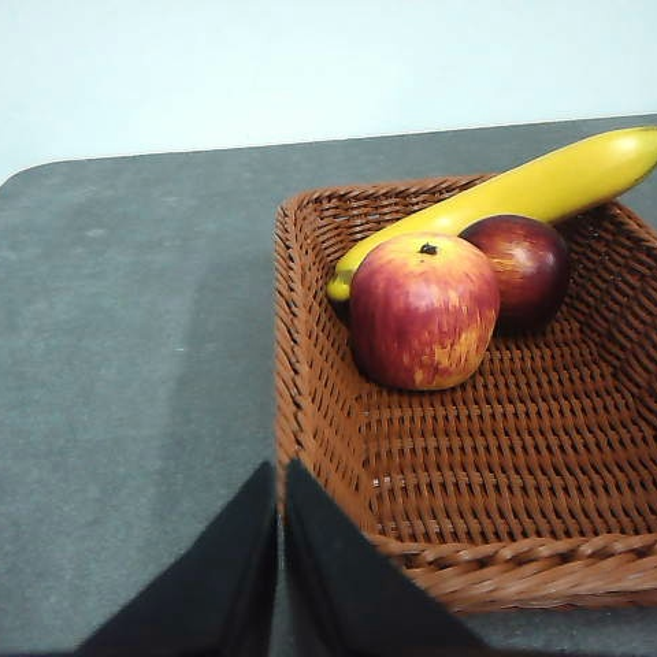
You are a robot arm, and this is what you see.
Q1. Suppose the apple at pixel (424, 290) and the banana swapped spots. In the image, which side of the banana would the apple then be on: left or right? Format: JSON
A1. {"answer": "right"}

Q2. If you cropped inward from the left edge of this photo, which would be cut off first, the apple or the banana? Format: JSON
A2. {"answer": "the apple"}

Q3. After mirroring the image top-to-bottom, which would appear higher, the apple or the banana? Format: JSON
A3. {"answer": "the apple"}

